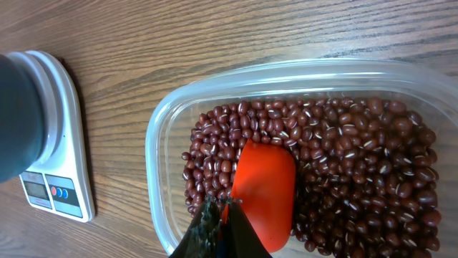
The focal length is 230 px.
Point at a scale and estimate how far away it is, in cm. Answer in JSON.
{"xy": [54, 179], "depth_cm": 30.3}
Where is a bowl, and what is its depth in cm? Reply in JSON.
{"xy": [328, 78], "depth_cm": 9.2}
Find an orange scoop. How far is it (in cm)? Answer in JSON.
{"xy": [262, 187], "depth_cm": 11.8}
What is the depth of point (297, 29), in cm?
16.2
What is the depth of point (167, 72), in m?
0.22
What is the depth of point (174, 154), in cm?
14.9
